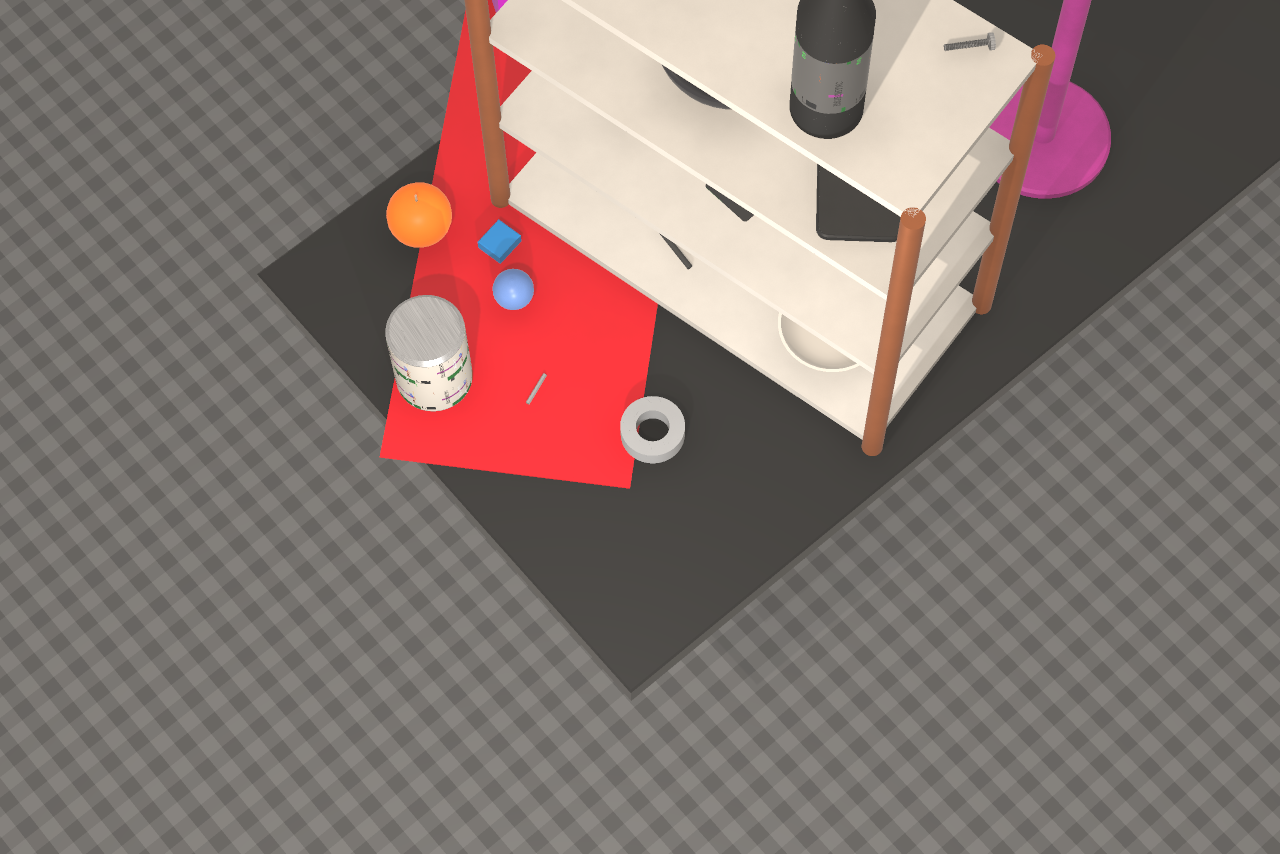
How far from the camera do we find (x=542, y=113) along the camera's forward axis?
8.064ft

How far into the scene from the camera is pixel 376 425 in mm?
3466

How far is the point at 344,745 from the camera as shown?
10.801ft

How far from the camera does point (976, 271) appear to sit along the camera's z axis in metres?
2.569

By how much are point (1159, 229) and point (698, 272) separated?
458 millimetres

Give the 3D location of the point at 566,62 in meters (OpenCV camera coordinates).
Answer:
(-0.065, -0.321, 2.305)

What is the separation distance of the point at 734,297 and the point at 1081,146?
38.5 cm

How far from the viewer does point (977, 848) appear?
323.1cm

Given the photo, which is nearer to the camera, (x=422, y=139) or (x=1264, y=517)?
(x=1264, y=517)

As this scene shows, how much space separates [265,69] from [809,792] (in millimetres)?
1281

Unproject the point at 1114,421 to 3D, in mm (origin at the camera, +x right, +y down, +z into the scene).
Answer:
(626, -7, 3456)

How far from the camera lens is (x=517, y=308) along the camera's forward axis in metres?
2.536

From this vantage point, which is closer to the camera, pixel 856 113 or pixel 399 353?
pixel 856 113

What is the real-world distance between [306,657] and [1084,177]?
1.263m

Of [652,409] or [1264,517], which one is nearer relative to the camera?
[652,409]

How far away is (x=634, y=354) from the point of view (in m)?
2.535

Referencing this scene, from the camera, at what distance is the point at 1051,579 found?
132.67 inches
